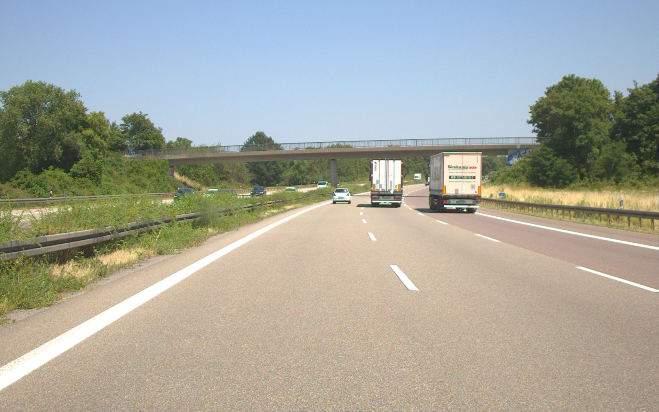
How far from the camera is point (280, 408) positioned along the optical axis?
8.30 m

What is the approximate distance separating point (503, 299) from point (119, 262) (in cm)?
843

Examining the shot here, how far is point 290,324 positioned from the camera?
13.5 metres

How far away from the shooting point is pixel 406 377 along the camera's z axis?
382 inches

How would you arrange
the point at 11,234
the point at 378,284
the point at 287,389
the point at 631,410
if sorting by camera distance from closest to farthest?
the point at 631,410 → the point at 287,389 → the point at 11,234 → the point at 378,284

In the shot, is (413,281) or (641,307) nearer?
(641,307)

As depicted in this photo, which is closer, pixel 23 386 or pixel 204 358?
pixel 23 386

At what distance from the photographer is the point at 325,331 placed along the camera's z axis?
12.8 metres

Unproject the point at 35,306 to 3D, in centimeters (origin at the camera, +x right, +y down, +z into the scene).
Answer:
(-381, 135, 1534)

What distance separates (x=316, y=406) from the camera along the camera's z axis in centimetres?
838

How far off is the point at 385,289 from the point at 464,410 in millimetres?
10031

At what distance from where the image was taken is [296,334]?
12575 mm

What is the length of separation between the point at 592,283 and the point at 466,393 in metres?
11.6

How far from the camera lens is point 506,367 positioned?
410 inches

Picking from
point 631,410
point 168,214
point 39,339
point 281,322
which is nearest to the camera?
point 631,410

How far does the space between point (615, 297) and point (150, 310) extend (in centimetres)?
711

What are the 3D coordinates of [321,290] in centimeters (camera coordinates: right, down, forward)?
(-10, 135, 1798)

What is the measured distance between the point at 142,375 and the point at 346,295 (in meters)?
7.80

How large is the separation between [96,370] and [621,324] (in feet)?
22.1

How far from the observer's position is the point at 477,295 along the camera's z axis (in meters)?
17.2

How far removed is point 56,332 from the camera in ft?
41.1

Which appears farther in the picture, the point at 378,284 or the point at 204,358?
the point at 378,284

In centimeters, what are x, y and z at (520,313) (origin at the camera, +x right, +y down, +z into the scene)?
(247, 142, 1507)
